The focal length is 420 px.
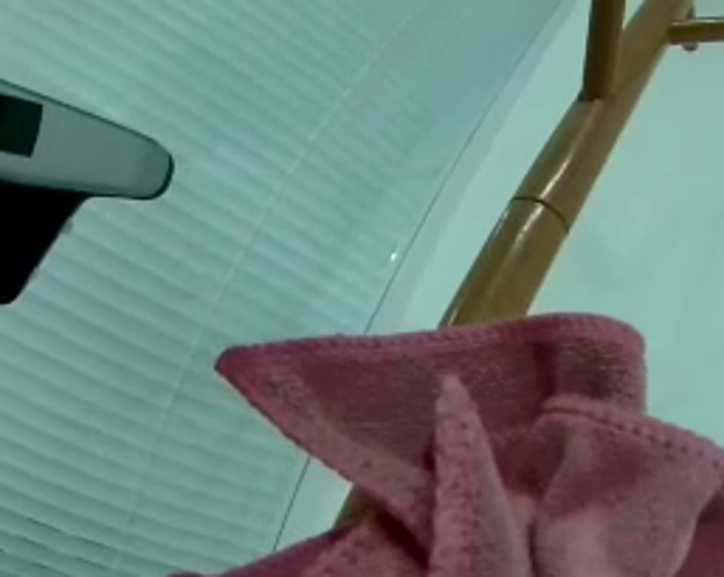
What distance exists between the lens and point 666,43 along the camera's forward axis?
22.6 cm

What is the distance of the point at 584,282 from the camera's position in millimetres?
563

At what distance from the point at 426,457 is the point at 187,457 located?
419mm

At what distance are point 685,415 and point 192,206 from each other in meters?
0.565

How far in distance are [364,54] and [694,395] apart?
0.545m

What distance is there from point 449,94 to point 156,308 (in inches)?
15.96

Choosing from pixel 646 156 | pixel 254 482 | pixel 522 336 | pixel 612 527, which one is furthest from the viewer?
pixel 646 156

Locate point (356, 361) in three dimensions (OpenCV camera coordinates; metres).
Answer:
(-0.002, 0.017, 0.102)

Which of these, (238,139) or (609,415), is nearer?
(609,415)

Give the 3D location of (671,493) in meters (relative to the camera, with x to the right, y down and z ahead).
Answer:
(0.066, 0.044, 0.068)

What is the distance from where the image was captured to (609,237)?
0.582 metres

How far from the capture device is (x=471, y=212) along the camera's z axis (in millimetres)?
512

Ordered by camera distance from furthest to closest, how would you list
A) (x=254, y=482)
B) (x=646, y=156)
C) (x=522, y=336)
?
(x=646, y=156)
(x=254, y=482)
(x=522, y=336)

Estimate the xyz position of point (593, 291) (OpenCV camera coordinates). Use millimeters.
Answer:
(331, -7, 567)

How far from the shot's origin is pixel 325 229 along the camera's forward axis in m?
0.483

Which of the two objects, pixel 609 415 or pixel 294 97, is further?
pixel 294 97

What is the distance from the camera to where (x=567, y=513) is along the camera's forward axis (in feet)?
0.258

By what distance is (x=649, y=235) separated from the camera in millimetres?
535

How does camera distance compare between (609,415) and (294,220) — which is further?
(294,220)

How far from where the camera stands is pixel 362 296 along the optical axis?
18.96 inches

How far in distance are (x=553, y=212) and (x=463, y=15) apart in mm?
489

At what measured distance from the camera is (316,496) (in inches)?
18.03

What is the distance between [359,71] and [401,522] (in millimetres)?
517
